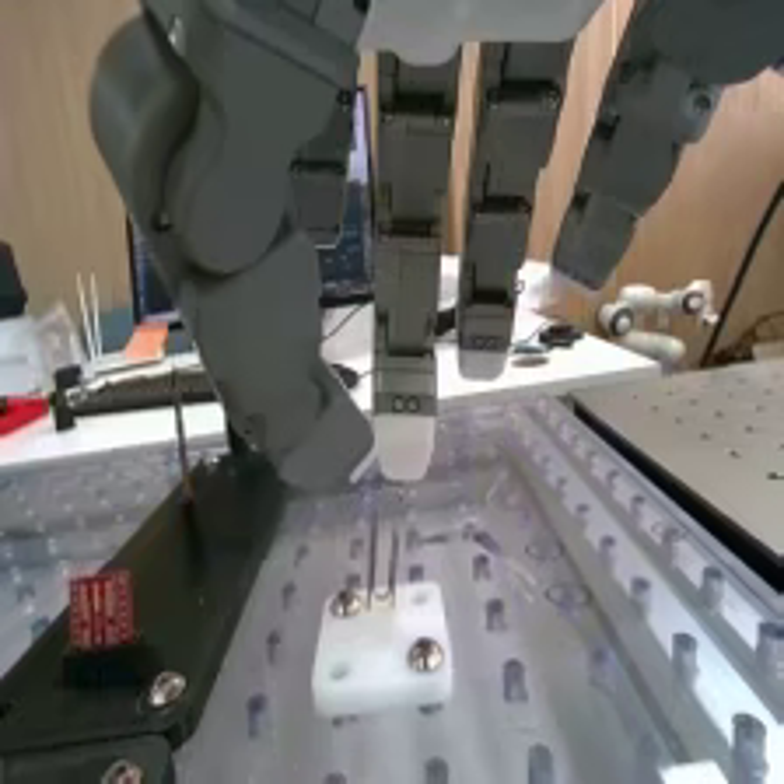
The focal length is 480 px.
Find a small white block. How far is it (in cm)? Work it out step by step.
Location: (362, 666)
Endpoints: (315, 659), (446, 640)
Size in the image = √((446 - 315)² + (659 - 640)²) = 132 px
Actual size ≈ 3.8 cm
Distance = focal length × actual size / size in the image = 480 × 3.8 / 132 = 13.8 cm
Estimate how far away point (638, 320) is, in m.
2.50
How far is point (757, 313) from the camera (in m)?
2.62
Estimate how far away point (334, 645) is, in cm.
14.2
